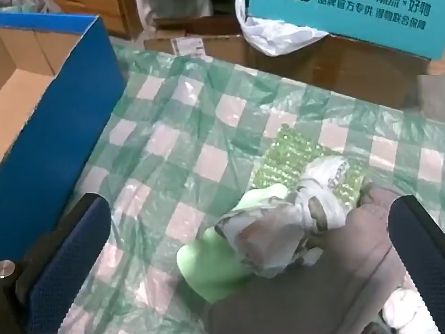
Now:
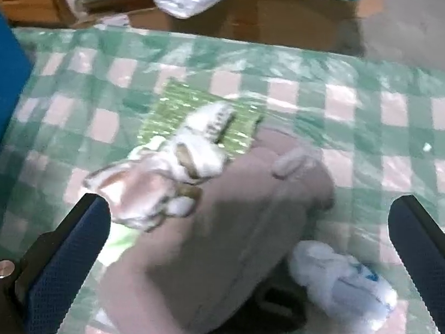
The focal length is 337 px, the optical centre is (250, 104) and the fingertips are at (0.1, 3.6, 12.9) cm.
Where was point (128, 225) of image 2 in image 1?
[262, 272]
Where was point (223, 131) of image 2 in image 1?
[339, 185]
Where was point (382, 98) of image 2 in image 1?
out of view
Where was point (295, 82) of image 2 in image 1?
[395, 142]
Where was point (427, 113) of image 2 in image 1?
out of view
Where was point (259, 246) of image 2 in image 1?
[372, 294]
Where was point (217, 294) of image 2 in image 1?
out of view
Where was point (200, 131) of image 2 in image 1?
[324, 184]
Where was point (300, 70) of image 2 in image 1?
[400, 131]
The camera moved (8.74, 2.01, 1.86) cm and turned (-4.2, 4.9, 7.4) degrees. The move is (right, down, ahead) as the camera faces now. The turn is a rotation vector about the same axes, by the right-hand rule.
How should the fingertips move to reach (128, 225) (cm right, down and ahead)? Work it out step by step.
Same point in image 1: (262, 272)
Lens distortion: too large to triangulate
Estimated depth ≈ 21.1 cm
Right of the camera ≈ -8.4 cm
Down from the camera ≈ 8.4 cm
Offset = (right, down, depth) - fingertips = (-8.4, 8.4, 21.1) - (0.1, 3.6, 12.9) = (-8.5, 4.8, 8.2) cm
Would closing now pinch that exact spot? no
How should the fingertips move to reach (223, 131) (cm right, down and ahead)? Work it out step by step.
Same point in image 1: (339, 185)
Lens distortion: small
Without the rotation = (339, 185) rotated by (4.2, -4.9, -7.4) degrees = (316, 148)
Parallax in x = 316 - 223 = 93 px
Pixels from centre = 316 - 250 = 66 px
Depth = (focal length · move right - pixels from centre · move ahead) / parallax = (337 · 8.74 - 66 · 1.86) / 93 = (2945.38 - 122.76) / 93 = 2822.62 / 93 = 30.4 cm
Right of the camera = (x - centre x) · depth / focal length = (223 - 250) · 30.4 / 337 = -2.4 cm
Down from the camera = (y - centre y) · depth / focal length = (131 - 104) · 30.4 / 337 = 2.4 cm
Offset = (right, down, depth) - fingertips = (-2.4, 2.4, 30.4) - (0.1, 3.6, 12.9) = (-2.5, -1.2, 17.5) cm
Would closing now pinch that exact spot? no
